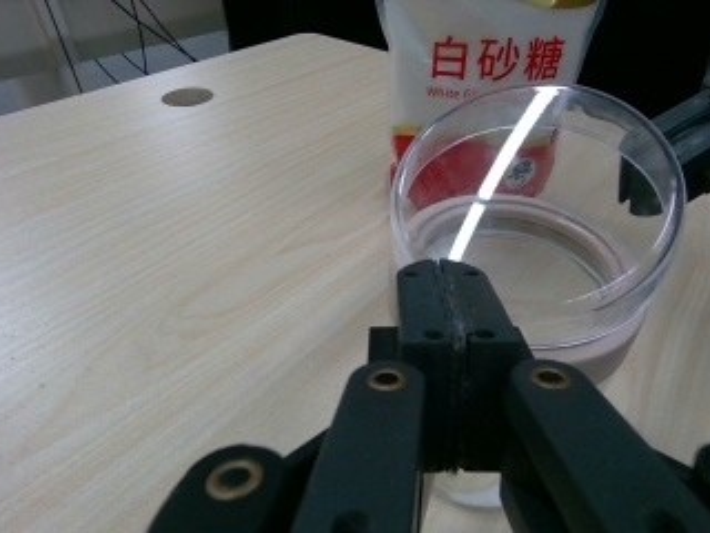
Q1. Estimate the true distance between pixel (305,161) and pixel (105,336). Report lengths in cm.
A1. 19.6 centimeters

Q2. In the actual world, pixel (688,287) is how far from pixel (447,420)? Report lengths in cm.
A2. 26.5 centimeters

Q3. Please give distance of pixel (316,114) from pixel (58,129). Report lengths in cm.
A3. 21.3 centimeters

